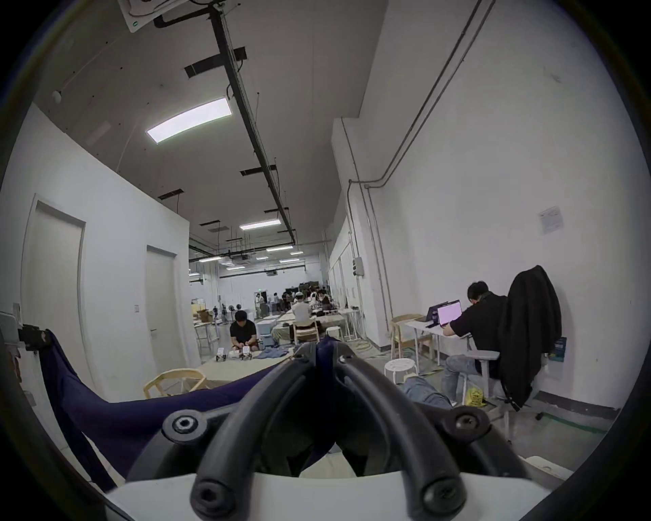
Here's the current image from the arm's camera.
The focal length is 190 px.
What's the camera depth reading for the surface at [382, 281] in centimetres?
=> 349 centimetres
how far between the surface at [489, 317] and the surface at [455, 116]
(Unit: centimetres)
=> 198 centimetres
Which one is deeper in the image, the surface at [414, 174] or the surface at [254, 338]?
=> The surface at [254, 338]
